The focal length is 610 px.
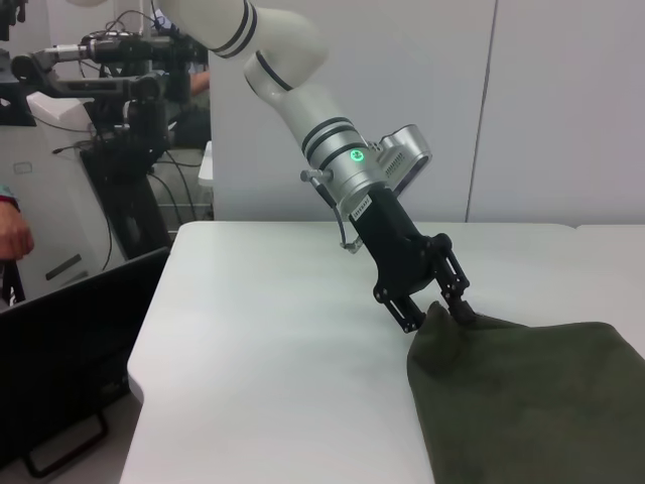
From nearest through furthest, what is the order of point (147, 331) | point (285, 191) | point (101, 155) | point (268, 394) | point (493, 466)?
point (493, 466)
point (268, 394)
point (147, 331)
point (285, 191)
point (101, 155)

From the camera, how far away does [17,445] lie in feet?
2.249

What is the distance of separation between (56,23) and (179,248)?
2.667 metres

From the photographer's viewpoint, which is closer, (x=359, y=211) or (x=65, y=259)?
(x=359, y=211)

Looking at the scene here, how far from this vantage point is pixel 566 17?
0.851 m

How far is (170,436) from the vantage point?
0.456m

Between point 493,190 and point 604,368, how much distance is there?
0.454 meters

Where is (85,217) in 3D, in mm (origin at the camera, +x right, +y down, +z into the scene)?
(-763, -84, 1928)

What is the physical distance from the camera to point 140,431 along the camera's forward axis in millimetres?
460

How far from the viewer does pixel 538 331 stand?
1.927 feet

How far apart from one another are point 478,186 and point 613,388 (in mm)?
478

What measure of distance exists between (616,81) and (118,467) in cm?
84.2

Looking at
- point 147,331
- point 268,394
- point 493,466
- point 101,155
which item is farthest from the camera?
point 101,155

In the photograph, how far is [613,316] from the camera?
664 millimetres

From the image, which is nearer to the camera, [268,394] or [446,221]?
[268,394]

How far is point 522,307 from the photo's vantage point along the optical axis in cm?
67.8

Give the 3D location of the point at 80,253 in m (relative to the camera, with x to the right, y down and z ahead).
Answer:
(-0.792, 0.031, 1.960)

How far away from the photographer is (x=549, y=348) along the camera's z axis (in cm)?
56.0

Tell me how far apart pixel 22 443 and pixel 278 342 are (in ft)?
1.111

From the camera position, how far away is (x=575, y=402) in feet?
1.637

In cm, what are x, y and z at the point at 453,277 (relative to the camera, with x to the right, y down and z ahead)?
(10.6, 2.9, 52.2)

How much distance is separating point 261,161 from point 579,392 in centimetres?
56.9
